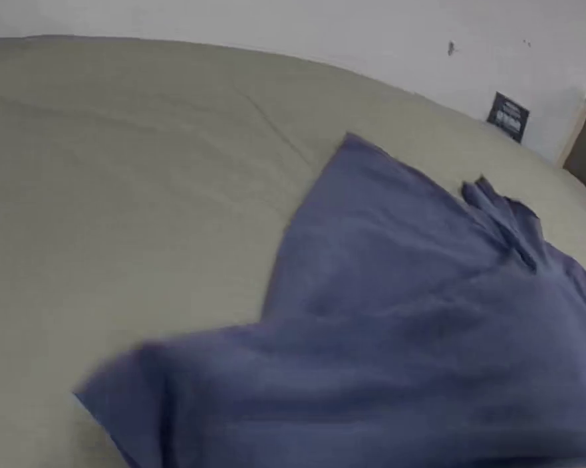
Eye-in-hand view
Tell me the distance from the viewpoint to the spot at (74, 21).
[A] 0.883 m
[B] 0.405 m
[A]
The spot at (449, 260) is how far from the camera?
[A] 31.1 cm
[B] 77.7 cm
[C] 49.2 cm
[A]
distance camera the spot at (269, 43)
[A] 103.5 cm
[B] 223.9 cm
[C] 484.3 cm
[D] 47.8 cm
[A]
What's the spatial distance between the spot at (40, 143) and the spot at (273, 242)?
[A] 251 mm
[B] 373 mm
[A]
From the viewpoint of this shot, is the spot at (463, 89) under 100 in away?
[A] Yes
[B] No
[A]
